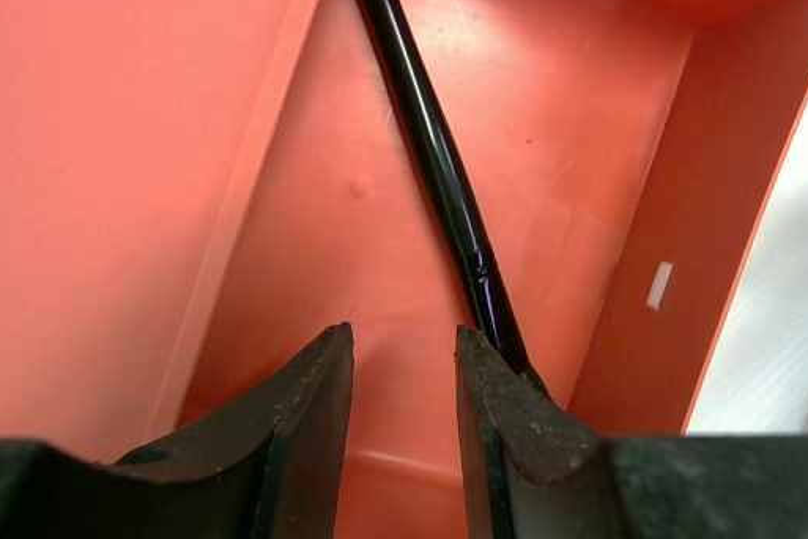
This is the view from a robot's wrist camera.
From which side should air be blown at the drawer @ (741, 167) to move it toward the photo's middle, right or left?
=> Right
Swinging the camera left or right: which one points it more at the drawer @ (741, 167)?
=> Right
